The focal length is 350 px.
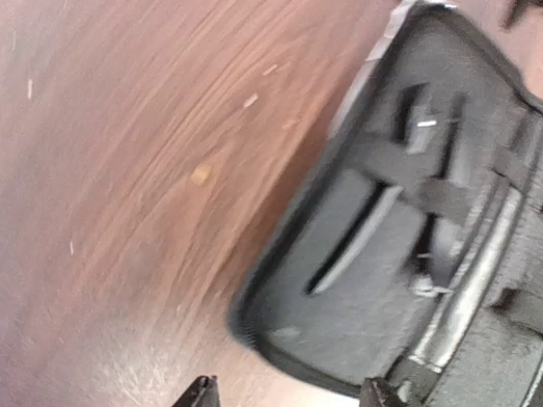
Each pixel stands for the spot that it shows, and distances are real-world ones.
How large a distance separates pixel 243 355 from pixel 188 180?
96 mm

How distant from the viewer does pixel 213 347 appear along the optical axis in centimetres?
17.0

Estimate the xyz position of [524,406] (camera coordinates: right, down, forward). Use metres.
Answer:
(0.139, 0.111, 0.134)

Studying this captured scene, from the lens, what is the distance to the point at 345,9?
196mm

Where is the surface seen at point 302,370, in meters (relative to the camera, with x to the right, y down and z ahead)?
(0.014, 0.078, 0.150)

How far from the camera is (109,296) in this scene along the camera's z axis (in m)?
0.172

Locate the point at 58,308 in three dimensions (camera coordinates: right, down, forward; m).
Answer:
(-0.124, 0.060, 0.171)

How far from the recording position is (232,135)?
18.4 cm

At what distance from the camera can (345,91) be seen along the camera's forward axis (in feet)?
0.618

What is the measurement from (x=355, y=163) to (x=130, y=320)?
0.141 metres

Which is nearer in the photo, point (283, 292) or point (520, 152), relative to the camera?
point (283, 292)

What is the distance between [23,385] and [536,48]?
17.05 inches

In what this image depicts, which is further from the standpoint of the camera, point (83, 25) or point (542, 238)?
point (83, 25)

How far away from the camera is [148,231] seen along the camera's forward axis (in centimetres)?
17.7

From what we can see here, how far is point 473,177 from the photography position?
0.562 ft

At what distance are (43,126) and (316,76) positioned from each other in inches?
6.70

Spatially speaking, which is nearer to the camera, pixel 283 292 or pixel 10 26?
pixel 283 292

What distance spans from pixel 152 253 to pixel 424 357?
0.507 feet

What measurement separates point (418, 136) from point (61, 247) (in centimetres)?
20.0

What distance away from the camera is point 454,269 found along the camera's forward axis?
16.7 cm

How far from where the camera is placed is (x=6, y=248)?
0.174 metres
